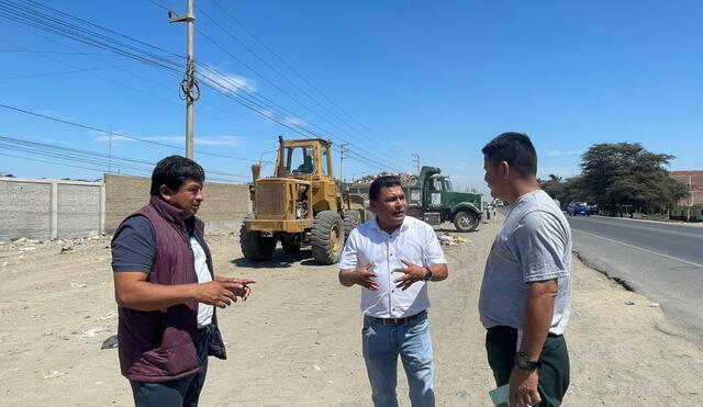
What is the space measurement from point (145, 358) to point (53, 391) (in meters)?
2.70

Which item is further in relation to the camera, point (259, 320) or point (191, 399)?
point (259, 320)

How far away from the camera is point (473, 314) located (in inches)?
253

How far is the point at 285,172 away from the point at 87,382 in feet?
24.2

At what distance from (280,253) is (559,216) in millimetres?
11308

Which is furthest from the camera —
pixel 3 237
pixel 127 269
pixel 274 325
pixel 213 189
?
pixel 213 189

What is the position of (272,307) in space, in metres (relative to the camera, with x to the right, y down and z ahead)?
(-1.16, 1.54, 6.89)

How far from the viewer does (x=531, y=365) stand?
1912 millimetres

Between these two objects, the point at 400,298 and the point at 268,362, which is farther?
the point at 268,362

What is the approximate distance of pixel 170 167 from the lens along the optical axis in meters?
2.15

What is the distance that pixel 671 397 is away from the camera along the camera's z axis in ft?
12.3

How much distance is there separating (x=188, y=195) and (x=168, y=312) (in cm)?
54

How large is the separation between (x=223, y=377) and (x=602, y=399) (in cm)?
317

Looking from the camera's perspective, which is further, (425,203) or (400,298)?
(425,203)

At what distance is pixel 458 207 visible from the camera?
2131cm

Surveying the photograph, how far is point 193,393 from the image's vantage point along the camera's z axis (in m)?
2.29

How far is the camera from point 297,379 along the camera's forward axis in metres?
4.18

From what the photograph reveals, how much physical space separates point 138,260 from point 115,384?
2.76 meters

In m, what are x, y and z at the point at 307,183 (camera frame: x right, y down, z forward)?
(-1.03, -0.46, 10.84)

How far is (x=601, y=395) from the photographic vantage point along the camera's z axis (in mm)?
3803

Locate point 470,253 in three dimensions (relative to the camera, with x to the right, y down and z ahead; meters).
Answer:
(3.30, 1.40, 12.96)

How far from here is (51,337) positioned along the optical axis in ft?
17.8

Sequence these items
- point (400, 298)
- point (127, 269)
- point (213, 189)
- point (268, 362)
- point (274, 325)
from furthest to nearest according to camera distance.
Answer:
point (213, 189) → point (274, 325) → point (268, 362) → point (400, 298) → point (127, 269)
